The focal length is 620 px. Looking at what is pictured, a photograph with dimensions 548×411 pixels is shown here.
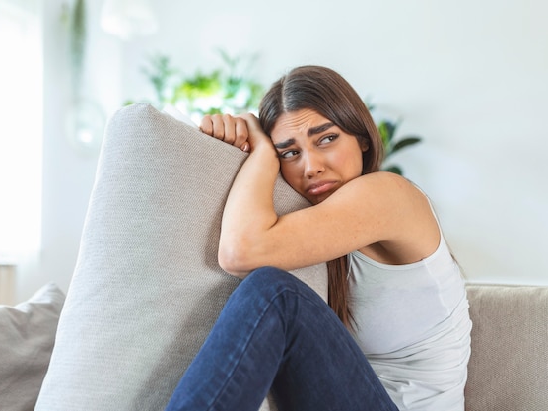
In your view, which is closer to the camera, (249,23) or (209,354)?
(209,354)

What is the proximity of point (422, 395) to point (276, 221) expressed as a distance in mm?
456

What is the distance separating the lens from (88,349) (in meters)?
0.95

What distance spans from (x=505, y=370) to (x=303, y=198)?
62cm

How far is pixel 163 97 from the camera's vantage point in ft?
12.3

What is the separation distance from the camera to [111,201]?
1.04m

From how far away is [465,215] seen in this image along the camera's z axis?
10.4 ft

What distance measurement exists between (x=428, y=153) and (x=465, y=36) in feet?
2.05

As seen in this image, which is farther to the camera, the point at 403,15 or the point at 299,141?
the point at 403,15

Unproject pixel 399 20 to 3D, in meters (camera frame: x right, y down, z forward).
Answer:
(0.68, -1.00, 3.33)

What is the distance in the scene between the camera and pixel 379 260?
1.24 meters

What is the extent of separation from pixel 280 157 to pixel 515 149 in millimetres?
2129

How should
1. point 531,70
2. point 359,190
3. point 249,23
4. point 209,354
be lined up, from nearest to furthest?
point 209,354, point 359,190, point 531,70, point 249,23

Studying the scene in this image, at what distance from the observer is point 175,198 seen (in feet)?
3.41

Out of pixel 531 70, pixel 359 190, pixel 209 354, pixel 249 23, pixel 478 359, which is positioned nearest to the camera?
pixel 209 354

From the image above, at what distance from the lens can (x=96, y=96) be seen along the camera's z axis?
382 centimetres

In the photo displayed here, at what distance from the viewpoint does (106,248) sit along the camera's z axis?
1.01 meters

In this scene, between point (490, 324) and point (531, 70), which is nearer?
point (490, 324)

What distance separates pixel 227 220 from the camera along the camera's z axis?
1.07 meters

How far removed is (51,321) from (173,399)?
630mm

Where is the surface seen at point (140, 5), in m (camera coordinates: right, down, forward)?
(-0.71, -1.06, 3.28)

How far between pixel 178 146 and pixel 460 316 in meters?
0.68

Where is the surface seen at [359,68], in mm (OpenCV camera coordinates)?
(475, -763, 3434)
